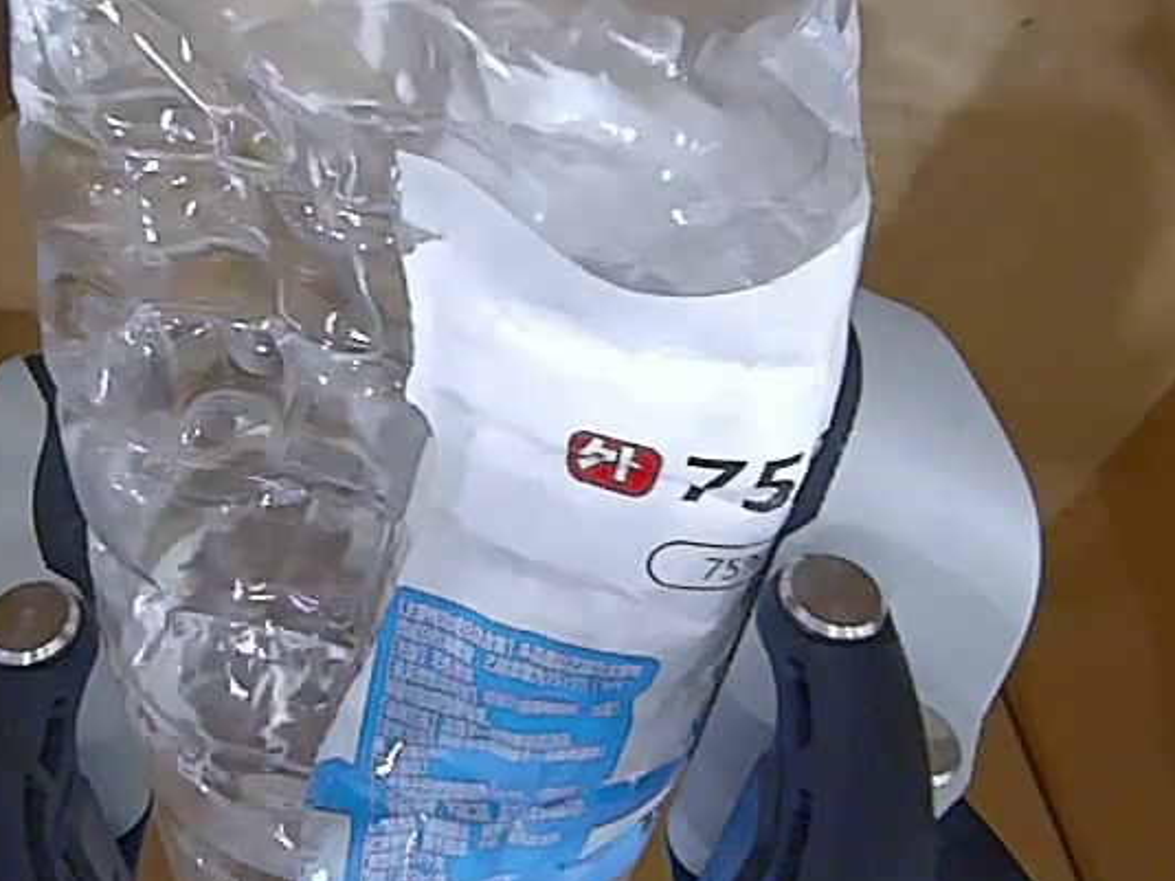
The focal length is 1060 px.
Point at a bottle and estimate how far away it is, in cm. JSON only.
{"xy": [438, 104], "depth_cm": 7.3}
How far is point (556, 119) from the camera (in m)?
0.072
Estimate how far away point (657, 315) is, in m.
0.073
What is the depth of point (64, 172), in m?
0.085
